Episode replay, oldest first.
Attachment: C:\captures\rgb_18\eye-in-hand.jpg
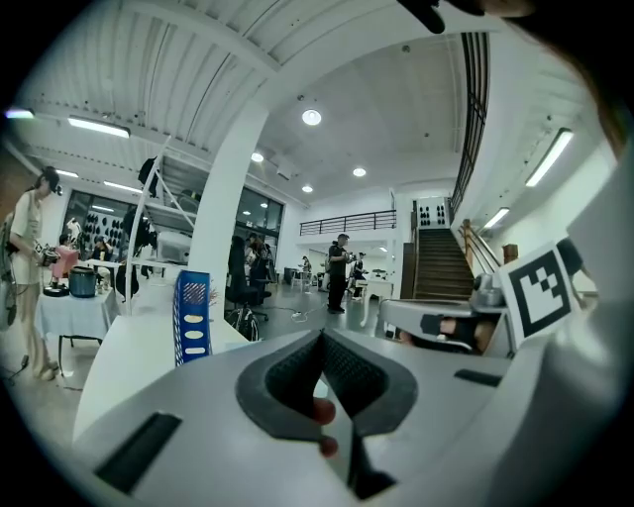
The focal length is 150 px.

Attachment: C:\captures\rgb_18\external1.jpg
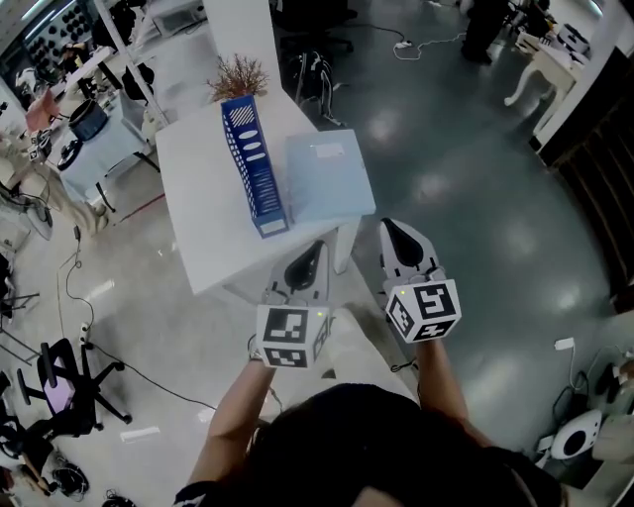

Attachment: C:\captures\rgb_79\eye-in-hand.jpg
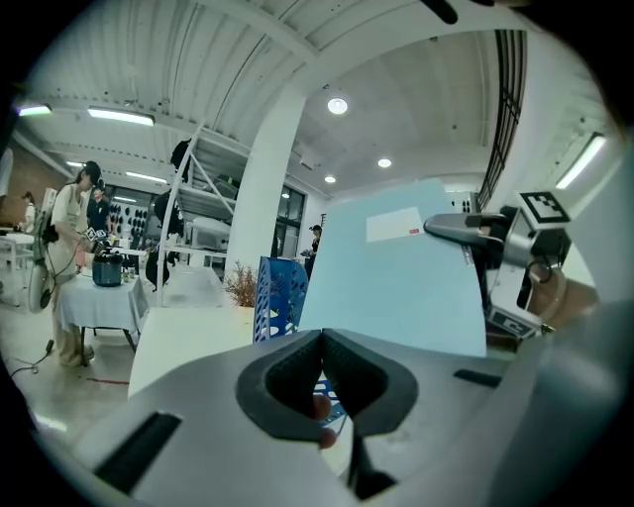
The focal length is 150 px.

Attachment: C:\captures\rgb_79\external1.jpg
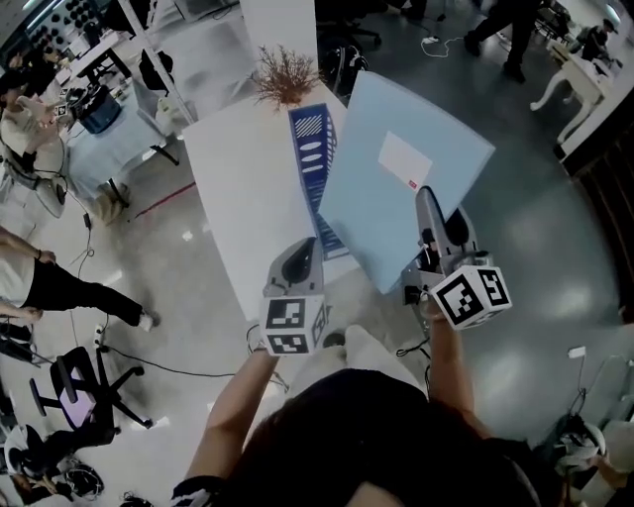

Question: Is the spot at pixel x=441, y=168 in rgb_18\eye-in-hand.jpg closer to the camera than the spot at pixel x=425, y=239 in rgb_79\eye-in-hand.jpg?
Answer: No.

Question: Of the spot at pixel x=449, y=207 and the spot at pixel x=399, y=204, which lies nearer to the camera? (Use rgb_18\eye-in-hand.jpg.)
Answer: spot at pixel x=399, y=204

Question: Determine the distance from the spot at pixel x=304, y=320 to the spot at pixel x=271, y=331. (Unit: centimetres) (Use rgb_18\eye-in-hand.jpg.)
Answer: 72

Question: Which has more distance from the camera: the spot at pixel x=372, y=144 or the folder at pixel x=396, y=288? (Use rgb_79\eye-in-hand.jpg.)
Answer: spot at pixel x=372, y=144

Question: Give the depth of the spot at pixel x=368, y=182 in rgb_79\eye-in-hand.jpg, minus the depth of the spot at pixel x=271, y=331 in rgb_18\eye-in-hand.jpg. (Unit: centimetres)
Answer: 505

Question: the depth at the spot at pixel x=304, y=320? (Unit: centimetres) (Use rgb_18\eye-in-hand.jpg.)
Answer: 232

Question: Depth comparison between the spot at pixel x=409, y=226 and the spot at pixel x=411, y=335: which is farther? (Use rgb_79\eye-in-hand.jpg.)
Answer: spot at pixel x=409, y=226

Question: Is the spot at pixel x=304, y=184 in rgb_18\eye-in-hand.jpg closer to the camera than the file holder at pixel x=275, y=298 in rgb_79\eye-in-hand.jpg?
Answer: No.

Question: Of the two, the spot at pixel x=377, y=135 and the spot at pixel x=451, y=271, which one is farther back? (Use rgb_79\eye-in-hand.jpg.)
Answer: spot at pixel x=377, y=135

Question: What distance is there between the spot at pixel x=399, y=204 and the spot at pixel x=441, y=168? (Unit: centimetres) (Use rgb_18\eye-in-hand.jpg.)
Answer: 535

